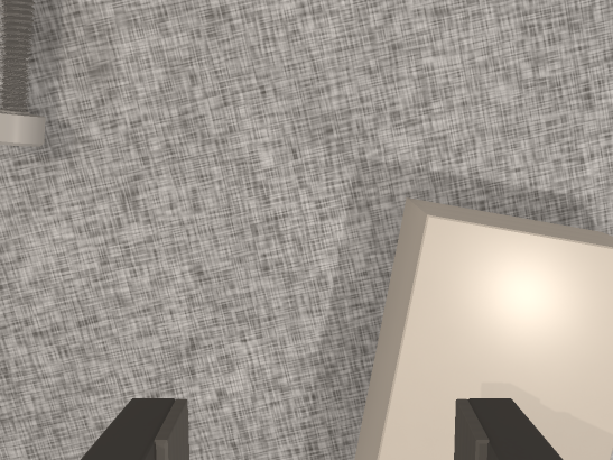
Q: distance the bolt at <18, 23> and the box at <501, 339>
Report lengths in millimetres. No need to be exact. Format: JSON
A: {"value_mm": 280}
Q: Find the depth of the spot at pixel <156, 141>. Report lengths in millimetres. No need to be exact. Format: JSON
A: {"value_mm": 355}
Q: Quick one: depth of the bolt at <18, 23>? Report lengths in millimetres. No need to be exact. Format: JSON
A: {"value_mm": 326}
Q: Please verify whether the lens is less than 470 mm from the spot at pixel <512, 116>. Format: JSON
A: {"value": true}
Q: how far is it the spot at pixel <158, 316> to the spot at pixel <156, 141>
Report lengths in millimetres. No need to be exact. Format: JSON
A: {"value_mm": 98}
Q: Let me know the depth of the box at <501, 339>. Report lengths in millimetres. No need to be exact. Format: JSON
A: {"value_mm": 302}
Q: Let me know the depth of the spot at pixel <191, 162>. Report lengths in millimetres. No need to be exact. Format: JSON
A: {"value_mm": 357}
